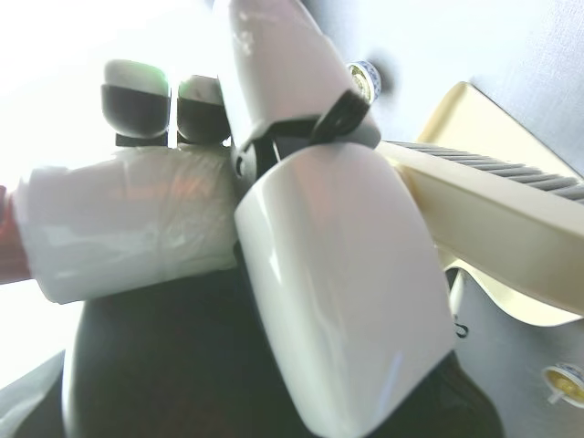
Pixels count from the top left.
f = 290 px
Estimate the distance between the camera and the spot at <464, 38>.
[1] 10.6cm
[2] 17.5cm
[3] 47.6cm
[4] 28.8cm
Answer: [2] 17.5cm
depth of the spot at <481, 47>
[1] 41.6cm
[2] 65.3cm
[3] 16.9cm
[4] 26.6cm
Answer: [3] 16.9cm
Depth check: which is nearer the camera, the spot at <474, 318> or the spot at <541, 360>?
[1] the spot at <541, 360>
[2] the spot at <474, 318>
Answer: [1] the spot at <541, 360>
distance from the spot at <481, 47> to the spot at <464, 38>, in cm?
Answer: 1.3cm
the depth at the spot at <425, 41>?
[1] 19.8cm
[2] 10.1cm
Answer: [1] 19.8cm
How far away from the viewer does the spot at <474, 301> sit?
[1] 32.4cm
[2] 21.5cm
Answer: [1] 32.4cm
